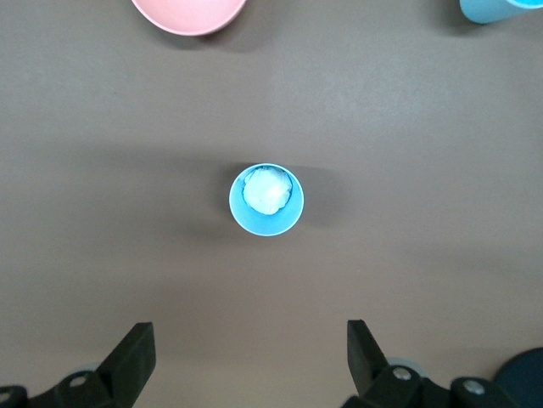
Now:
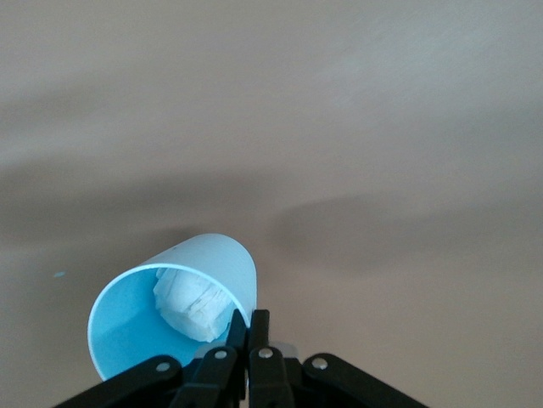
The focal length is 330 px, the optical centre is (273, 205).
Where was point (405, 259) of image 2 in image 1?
[141, 245]
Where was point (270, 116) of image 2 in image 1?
[58, 122]
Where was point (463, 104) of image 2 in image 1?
[186, 148]
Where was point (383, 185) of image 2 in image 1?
[129, 189]
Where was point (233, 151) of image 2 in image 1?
[30, 139]
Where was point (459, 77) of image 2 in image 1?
[185, 130]
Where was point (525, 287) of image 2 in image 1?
[219, 284]
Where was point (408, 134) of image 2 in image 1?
[149, 159]
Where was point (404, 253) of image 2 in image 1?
[140, 240]
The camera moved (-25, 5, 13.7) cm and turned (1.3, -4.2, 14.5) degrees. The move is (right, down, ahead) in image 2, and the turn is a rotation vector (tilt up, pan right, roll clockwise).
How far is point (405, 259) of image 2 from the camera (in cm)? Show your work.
Match in image 1: (141, 245)
Lens distortion: small
Corrected for the turn = (141, 245) rotated by (-1.3, 4.2, -14.5) degrees = (182, 280)
Parallax in x = 182 - 405 = -223 px
Pixels from centre = 182 - 273 = -91 px
Depth = (focal length * move right - pixels from centre * move ahead) / parallax = (330 * (-25) - (-91) * 13.7) / (-223) = (-8250 - (-1246.7)) / (-223) = -7003.3 / (-223) = 31.4 cm
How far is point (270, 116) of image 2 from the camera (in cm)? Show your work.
Match in image 1: (58, 122)
Lens distortion: small
Corrected for the turn = (58, 122) rotated by (-1.3, 4.2, -14.5) degrees = (79, 184)
Parallax in x = 79 - 270 = -191 px
Pixels from centre = 79 - 273 = -194 px
Depth = (focal length * move right - pixels from centre * move ahead) / parallax = (330 * (-25) - (-194) * 13.7) / (-191) = (-8250 - (-2657.8)) / (-191) = -5592.2 / (-191) = 29.3 cm
